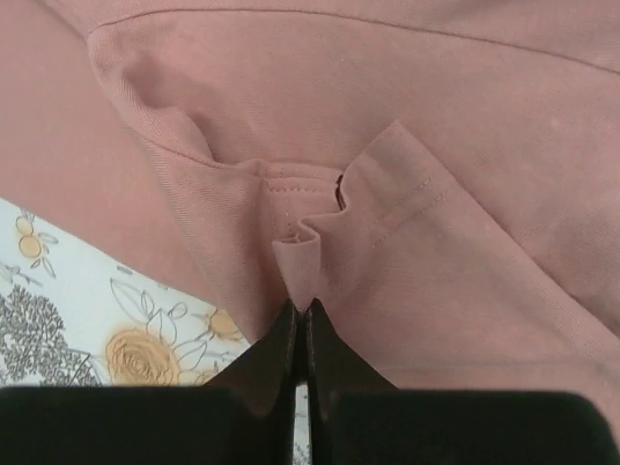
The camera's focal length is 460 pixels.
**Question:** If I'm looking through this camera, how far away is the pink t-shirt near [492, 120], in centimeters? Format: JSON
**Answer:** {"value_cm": 14.4}

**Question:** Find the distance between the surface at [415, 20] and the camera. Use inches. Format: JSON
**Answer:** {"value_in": 5.7}

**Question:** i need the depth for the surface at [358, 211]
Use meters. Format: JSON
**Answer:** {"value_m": 0.164}

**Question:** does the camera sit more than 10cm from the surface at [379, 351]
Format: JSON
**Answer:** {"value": true}

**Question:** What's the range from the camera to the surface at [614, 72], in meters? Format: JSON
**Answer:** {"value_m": 0.133}

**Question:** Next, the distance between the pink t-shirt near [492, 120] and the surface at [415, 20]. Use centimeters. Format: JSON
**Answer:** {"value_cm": 3.9}

